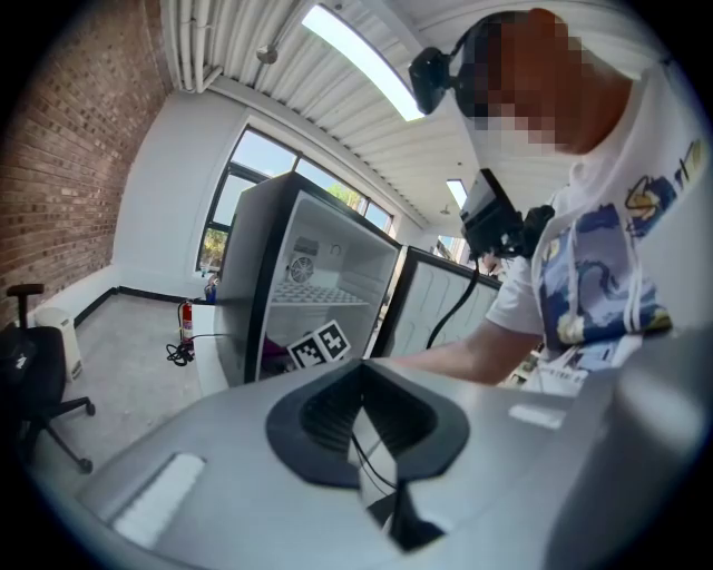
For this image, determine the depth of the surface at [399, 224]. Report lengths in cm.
376.1 cm

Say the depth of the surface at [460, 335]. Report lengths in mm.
494 mm

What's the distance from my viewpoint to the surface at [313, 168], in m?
2.442 m

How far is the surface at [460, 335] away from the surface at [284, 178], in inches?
24.7 in

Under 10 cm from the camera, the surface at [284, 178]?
no

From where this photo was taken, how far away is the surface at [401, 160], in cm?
220.6 cm

